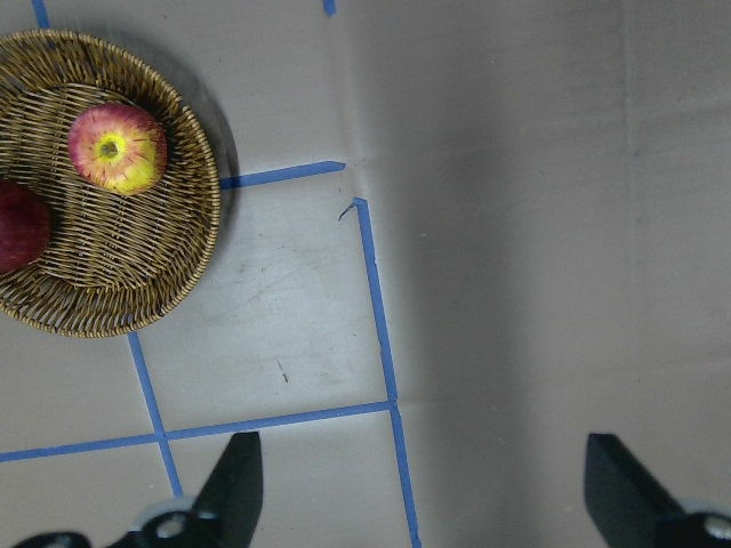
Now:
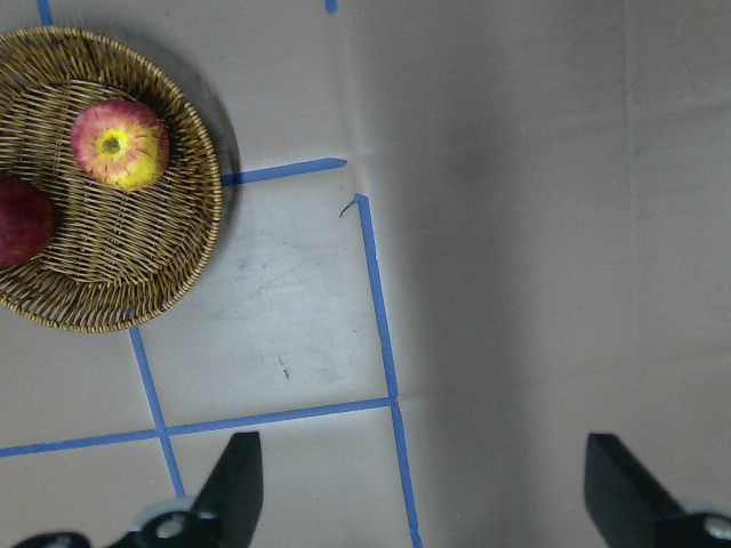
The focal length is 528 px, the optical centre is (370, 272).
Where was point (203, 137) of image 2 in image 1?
[202, 141]
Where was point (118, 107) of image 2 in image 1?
[116, 111]
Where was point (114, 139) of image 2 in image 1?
[112, 143]
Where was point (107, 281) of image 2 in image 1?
[105, 286]
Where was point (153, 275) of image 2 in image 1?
[151, 280]
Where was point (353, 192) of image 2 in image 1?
[352, 195]
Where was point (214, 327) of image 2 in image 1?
[212, 331]
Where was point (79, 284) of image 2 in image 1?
[77, 289]
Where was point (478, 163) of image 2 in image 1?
[477, 166]
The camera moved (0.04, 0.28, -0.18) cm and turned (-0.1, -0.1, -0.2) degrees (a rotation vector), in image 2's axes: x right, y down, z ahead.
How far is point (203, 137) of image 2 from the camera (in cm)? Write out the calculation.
In image 1: (202, 141)
Lens distortion: small
Corrected for the turn = (202, 141) rotated by (0.1, 0.1, 0.2) degrees = (203, 140)
Parallax in y = 140 - 137 = 3 px, too small to triangulate
Depth by eye: about 42.2 cm
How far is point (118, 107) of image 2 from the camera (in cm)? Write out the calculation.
In image 1: (116, 111)
Lens distortion: small
Corrected for the turn = (116, 111) rotated by (0.1, 0.1, 0.2) degrees = (118, 109)
Parallax in y = 109 - 107 = 2 px, too small to triangulate
Depth by eye: about 39.6 cm
